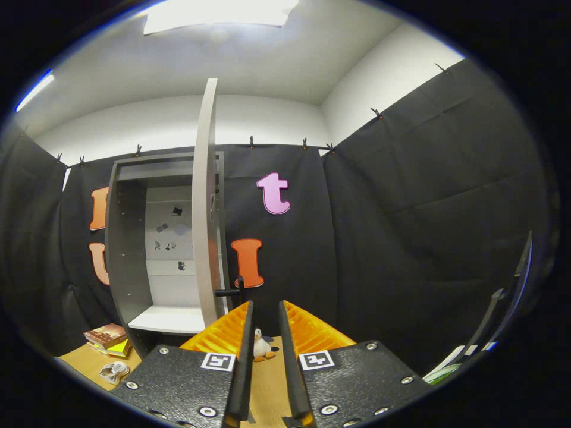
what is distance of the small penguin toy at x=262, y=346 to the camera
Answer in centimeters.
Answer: 61.1
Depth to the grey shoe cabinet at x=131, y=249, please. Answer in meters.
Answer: 0.523
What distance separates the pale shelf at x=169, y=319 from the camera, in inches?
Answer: 19.1
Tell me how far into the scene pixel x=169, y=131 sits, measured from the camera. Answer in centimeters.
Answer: 127.1
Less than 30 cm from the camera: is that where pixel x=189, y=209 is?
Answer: no
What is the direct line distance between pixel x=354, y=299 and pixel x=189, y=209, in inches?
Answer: 39.0
